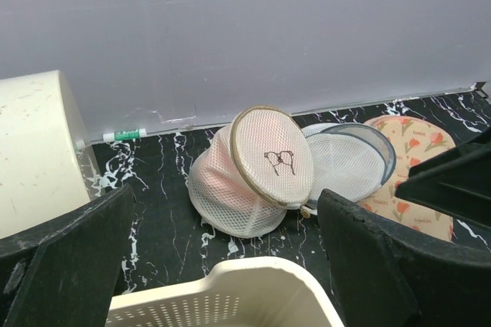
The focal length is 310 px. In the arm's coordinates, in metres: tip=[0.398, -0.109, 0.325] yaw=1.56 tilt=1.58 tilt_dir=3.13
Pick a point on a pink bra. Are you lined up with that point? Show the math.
Pink bra: pixel (216, 175)
Where the gripper would land, going straight down: (212, 309)
Offset right in the picture ≈ 0.000 m
Offset up in the picture ≈ 0.176 m
Picture right, in the arm's axes = (cos(yaw), sin(yaw)) = (cos(1.56), sin(1.56)) = (0.011, 1.000)
Picture up, in the arm's axes = (-sin(yaw), cos(yaw)) = (-1.000, 0.011)
Move = offset right × picture right + offset up × picture up = 0.000 × (0.011, 1.000) + 0.176 × (-1.000, 0.011) = (-0.176, 0.002) m
Target = tip + move = (0.398, -0.109) + (-0.176, 0.002) = (0.222, -0.107) m
Length of the move = √((-0.176)² + 0.002²) = 0.176 m
Lined up (within 0.02 m)? 0.176 ≥ 0.02, so no
